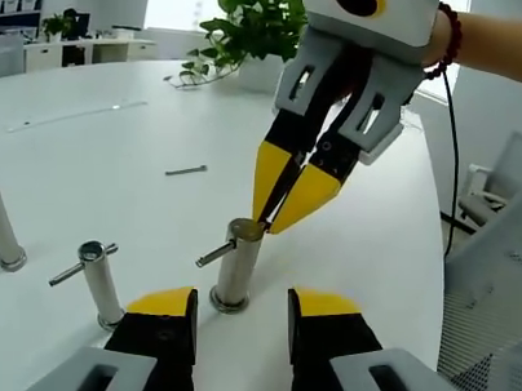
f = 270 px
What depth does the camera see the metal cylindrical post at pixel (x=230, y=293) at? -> About 15.9 cm.
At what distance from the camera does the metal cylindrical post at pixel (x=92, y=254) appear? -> About 10.5 cm.
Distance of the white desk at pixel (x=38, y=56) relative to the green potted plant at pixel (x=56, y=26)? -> About 66.0 cm.
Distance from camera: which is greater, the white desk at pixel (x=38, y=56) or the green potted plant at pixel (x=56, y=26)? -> The green potted plant.
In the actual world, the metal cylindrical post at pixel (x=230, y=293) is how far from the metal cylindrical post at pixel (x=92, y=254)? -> About 9.0 cm.
